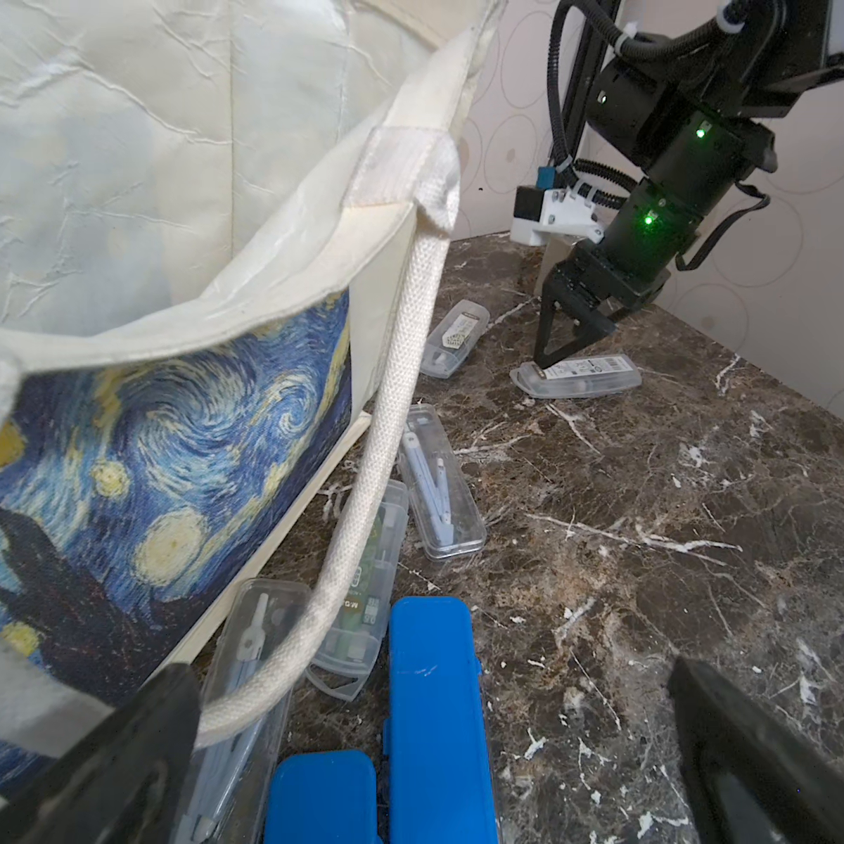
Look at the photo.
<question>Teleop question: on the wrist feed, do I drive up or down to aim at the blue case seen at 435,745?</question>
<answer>down</answer>
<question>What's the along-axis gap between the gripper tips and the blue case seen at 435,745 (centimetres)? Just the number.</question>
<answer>8.4</answer>
